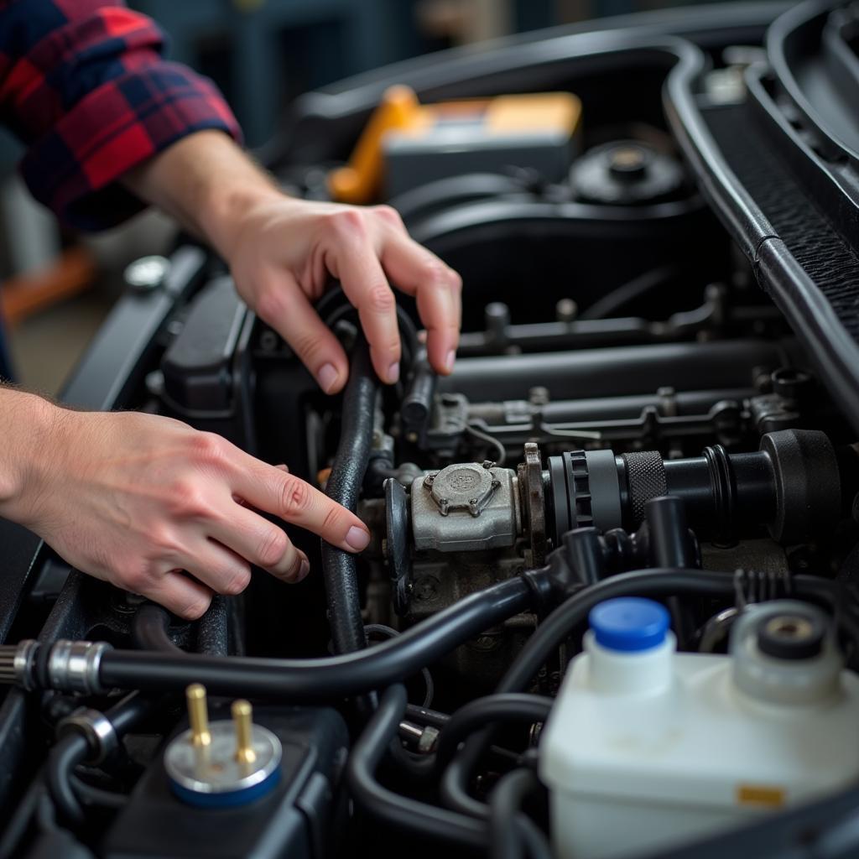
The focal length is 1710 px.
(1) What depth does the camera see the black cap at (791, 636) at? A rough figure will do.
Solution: 94 cm
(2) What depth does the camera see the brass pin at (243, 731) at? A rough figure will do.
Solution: 97 cm
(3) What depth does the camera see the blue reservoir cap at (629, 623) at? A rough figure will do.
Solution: 94 cm
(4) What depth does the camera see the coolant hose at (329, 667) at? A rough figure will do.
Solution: 104 cm
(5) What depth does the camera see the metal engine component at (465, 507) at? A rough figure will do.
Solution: 119 cm
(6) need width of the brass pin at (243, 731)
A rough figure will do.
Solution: 1 cm
